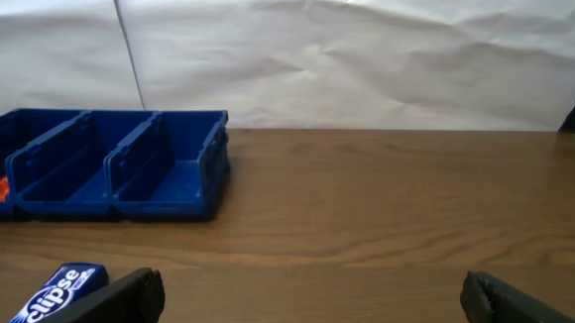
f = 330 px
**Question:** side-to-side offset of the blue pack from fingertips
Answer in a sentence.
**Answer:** The left-right offset of the blue pack with respect to the end effector is 7.8 inches to the left.

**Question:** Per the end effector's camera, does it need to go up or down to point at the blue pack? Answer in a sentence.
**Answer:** In the wrist camera image, pointing straight at the blue pack requires the gripper to move down.

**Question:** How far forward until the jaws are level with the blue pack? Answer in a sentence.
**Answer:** Along the gripper's pointing direction, the blue pack lies ahead of the fingertips by 4.6 inches.

